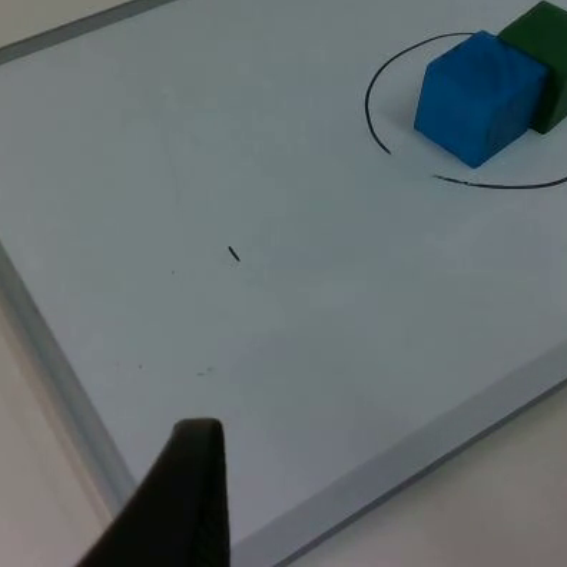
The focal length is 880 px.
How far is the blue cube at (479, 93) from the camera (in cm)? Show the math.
Real span ≈ 6.8 cm
Opposite edges: (446, 150), (508, 46)
Apparent span = √((508 - 446)² + (150 - 46)²) = 121 px
Distance from the camera = focal length · real span / apparent span = 880 · 6.8 / 121 = 49.5 cm
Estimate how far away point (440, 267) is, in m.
0.476
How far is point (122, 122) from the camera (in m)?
0.552
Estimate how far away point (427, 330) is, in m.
0.451
